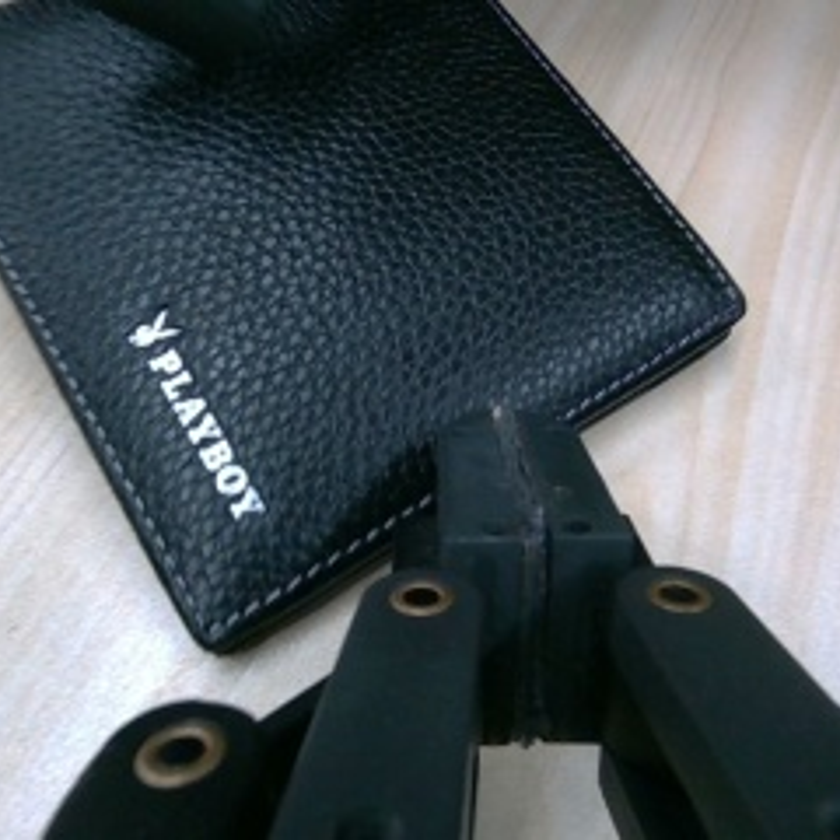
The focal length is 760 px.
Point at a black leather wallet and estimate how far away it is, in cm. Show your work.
Location: (334, 239)
Endpoints: (45, 353), (556, 70)
Size in the image = √((556 − 45)² + (353 − 70)²) = 584 px
Real size ≈ 10.8 cm
Distance = focal length × real size / size in the image = 760 × 10.8 / 584 = 14.1 cm
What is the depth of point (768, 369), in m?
0.138
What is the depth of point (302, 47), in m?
0.147
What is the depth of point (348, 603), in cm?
9.6
